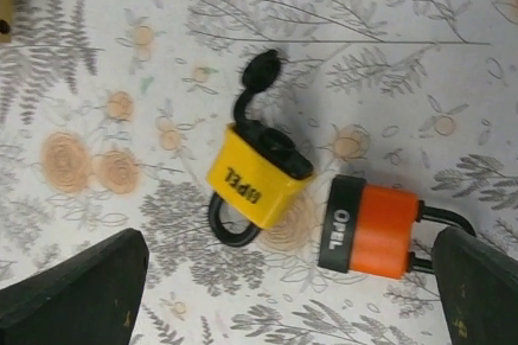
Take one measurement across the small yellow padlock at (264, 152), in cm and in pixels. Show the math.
Actual size: about 4.6 cm
Opposite edges: (225, 138), (313, 169)
Size in the image = sqrt((313 - 225)^2 + (169 - 138)^2) = 93 px
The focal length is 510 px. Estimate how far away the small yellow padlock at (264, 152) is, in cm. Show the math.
Depth = focal length * actual size / size in the image = 510 * 4.6 / 93 = 25.2 cm
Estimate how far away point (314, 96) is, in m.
0.263
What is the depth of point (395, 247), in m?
0.239
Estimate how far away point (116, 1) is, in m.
0.293
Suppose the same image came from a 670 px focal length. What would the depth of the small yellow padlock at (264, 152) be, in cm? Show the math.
Depth = focal length * actual size / size in the image = 670 * 4.6 / 93 = 33.1 cm
